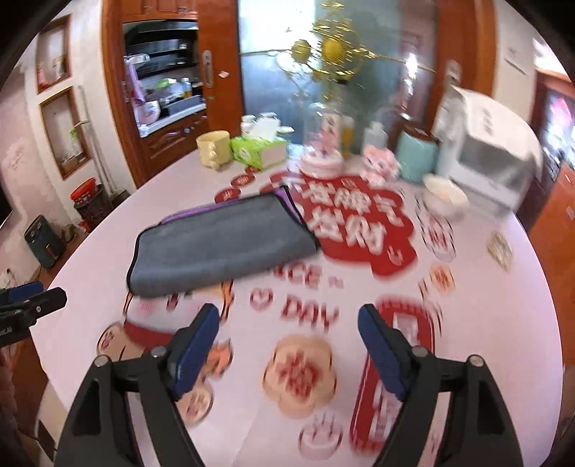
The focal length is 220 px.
Query: For this photo, is the surface at <373, 209> or the yellow mug at <214, 149> closer to the camera? Answer in a sentence.
Result: The surface at <373, 209> is nearer.
Query: From where this photo was taken, how far away is the green tissue box at <259, 151>? Use cm. Tell me briefly.
Result: About 49.6 cm from the camera.
Query: From the camera, how far is the surface at <290, 126>? Use cm. Answer in a sentence.
Result: It's 66.2 cm away.
Query: If you measured from the camera, would the teal cup at <419, 156> or the surface at <184, 100> be closer? Tell me briefly.
Result: Looks like the teal cup at <419, 156>.
Query: Give the depth of the surface at <114, 207> relative to the camera. Use cm. Answer in a sentence.
Result: It's 123.2 cm away.
Query: From where the camera is, is the surface at <266, 214> the more distant one compared to the surface at <311, 135>?
Result: no
